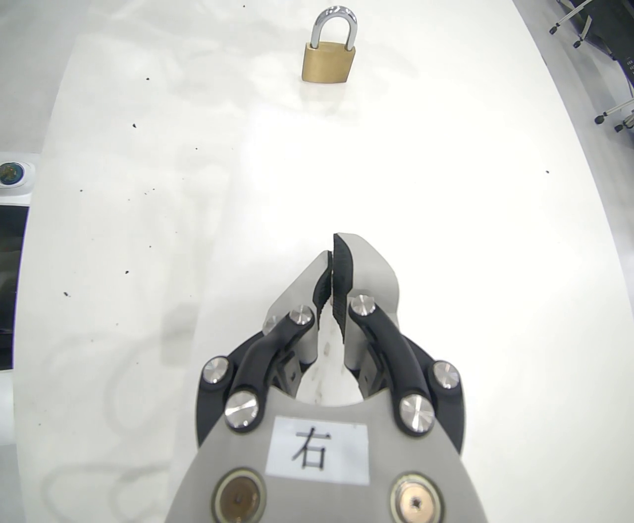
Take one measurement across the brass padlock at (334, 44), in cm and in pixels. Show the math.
Real size ≈ 3.9 cm
Edges: (309, 42), (354, 47)
Size in pixels = √((354 − 309)² + (47 − 42)²) = 45 px
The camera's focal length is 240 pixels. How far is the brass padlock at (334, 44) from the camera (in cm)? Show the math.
Distance = focal length × real size / size in pixels = 240 × 3.9 / 45 = 20.8 cm
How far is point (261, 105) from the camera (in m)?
0.21
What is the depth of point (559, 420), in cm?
18.5
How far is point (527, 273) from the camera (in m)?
0.21
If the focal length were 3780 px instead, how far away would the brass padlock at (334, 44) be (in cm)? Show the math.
Distance = focal length × real size / size in pixels = 3780 × 3.9 / 45 = 327.6 cm
